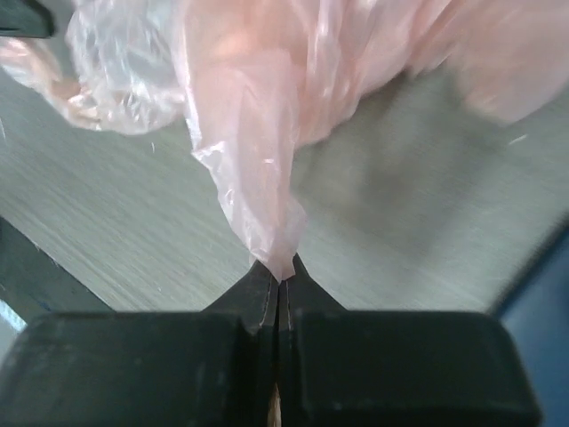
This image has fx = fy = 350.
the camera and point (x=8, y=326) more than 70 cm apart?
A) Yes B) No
B) No
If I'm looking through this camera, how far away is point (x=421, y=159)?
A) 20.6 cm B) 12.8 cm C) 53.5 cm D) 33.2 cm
A) 20.6 cm
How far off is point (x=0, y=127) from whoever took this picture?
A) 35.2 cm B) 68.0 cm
A) 35.2 cm
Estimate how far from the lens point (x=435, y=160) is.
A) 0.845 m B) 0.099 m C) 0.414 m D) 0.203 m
D) 0.203 m
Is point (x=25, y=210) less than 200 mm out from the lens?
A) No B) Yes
A) No
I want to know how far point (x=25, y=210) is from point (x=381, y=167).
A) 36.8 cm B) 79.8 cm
A) 36.8 cm
